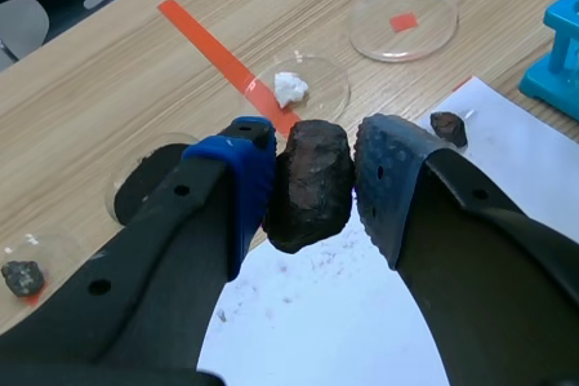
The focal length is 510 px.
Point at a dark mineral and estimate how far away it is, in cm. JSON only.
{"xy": [310, 208], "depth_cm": 13.5}
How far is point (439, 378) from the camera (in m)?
0.26
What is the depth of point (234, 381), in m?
0.29
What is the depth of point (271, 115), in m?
0.41
